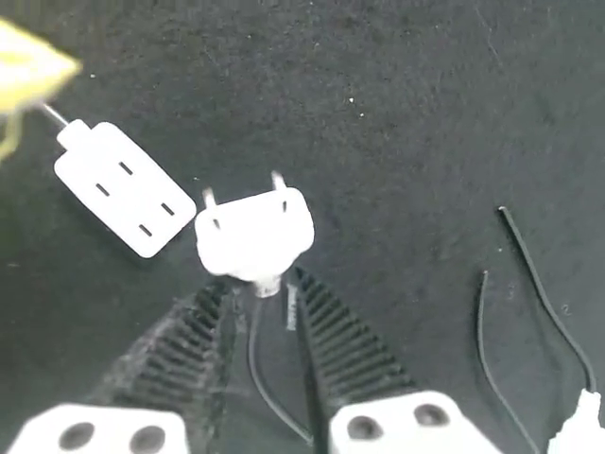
Input: Estimate depth: pixel (239,354).
Output: From the lens, pixel (239,354) is about 208 millimetres away.
Input: Need to know the nearer one: the white two-prong plug at (252,233) or the white outlet socket block at (124,200).
Output: In the depth comparison of the white two-prong plug at (252,233) and the white outlet socket block at (124,200), the closer one is the white two-prong plug.
Input: From this vantage point, how far off is pixel (425,404)?
Output: Pixel (425,404) appears at a camera distance of 75 millimetres.
Input: Give me the depth of pixel (475,223).
Output: Pixel (475,223) appears at a camera distance of 233 millimetres.
